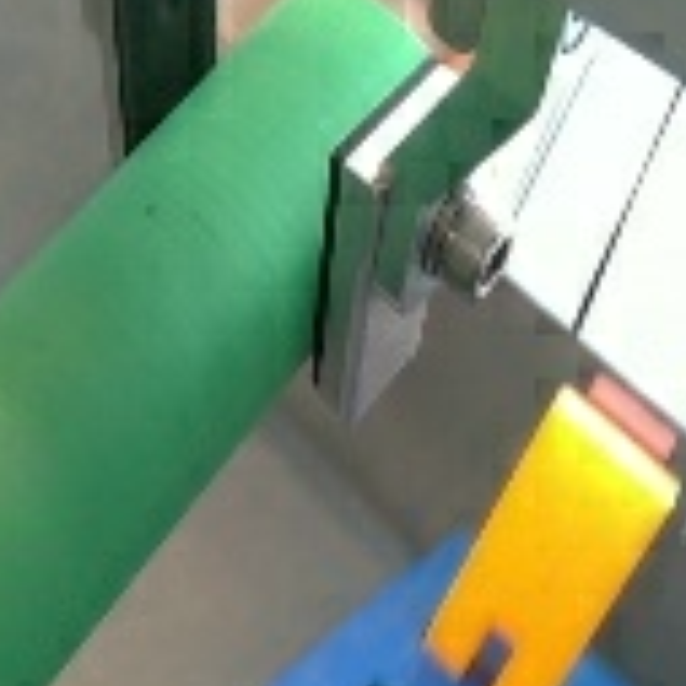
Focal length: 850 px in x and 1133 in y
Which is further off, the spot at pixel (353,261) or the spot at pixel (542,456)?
The spot at pixel (542,456)
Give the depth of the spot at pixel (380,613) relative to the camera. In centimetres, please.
About 37.7 cm
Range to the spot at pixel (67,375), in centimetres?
About 10.9 cm
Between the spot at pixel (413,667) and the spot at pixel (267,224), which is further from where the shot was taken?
The spot at pixel (413,667)
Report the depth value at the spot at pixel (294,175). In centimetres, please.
About 12.7 cm
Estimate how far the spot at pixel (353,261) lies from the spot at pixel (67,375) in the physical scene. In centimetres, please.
About 4.1 cm
